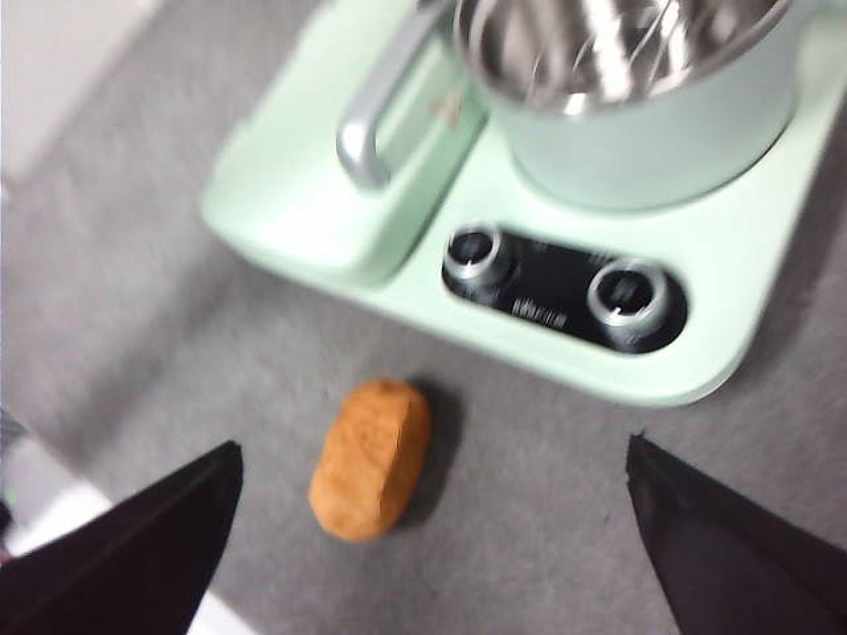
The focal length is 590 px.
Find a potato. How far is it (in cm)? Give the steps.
Location: (368, 468)
Endpoints: (344, 539), (398, 381)
Size in the image = √((398 - 344)² + (539 - 381)²) = 167 px
Actual size ≈ 9.0 cm
Depth = focal length × actual size / size in the image = 590 × 9.0 / 167 = 31.8 cm
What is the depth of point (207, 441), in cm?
43.5
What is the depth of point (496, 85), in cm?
27.2
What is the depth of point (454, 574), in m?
0.32
